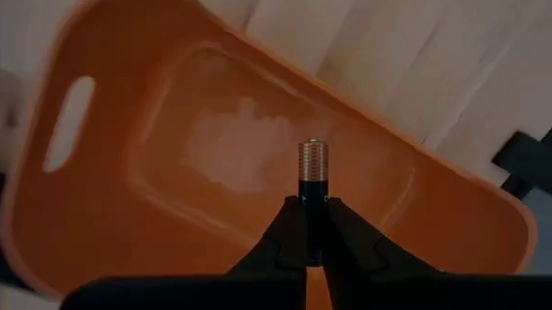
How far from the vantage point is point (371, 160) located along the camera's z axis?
19.5 cm

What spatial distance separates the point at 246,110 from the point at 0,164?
171 mm

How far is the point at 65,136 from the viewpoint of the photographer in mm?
197

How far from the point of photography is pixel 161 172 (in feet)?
0.66

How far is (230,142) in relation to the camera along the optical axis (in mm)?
195

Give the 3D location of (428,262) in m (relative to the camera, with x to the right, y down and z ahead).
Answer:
(0.089, 0.063, 0.174)

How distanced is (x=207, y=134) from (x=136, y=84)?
0.05 m

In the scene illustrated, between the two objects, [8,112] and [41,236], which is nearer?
[41,236]

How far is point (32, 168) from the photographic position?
0.12 meters

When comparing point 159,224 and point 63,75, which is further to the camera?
point 159,224

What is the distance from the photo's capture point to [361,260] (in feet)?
0.20

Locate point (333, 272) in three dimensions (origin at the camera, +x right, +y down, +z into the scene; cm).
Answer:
(1.6, 3.2, 8.2)

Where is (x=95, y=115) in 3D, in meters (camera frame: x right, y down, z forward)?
(-0.085, -0.019, 0.145)

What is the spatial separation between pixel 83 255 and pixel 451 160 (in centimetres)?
22.4

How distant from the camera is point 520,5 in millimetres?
161

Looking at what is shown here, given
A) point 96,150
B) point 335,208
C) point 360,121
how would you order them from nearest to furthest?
point 335,208 < point 96,150 < point 360,121

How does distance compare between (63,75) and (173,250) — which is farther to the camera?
(173,250)

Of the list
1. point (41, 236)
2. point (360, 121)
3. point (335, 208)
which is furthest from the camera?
point (360, 121)

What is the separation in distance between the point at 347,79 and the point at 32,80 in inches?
7.37

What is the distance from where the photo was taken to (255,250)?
6.7 centimetres

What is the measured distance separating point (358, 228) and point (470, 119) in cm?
15.5

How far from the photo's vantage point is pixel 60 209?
146 mm

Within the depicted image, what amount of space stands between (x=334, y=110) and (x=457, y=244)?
0.10 metres
